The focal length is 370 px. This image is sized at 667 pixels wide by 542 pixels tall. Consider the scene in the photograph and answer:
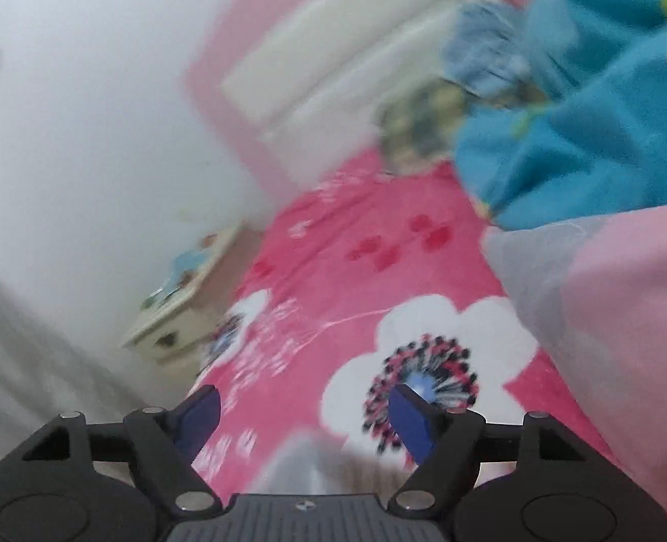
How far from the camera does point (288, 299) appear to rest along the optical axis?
0.63m

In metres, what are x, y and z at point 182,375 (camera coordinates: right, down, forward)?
(-0.546, 0.376, 1.251)

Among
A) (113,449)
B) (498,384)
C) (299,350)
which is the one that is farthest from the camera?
(299,350)

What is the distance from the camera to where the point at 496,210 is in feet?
0.78

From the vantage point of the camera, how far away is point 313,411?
15.40 inches

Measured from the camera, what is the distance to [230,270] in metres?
1.09

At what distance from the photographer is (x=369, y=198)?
0.70 meters

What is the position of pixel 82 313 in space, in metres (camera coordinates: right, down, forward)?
(-0.952, 0.147, 1.197)

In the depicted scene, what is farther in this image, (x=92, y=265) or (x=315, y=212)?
(x=92, y=265)

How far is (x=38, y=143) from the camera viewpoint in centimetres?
101.5

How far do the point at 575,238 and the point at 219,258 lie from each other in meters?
1.05

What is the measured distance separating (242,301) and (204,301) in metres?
0.28

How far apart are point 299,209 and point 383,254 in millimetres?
436

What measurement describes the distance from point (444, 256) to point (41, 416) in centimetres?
131.0

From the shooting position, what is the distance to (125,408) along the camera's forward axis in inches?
47.44

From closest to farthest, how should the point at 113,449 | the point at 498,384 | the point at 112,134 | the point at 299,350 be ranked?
the point at 113,449, the point at 498,384, the point at 299,350, the point at 112,134

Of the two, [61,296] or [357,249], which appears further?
[61,296]

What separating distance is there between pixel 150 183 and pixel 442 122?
104.8 cm

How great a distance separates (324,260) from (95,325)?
1.08 meters

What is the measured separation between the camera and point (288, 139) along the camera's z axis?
959 mm

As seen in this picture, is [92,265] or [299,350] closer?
[299,350]

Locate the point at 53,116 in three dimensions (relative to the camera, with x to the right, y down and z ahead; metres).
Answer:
(-0.986, -0.589, 0.996)

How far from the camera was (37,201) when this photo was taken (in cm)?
108.8
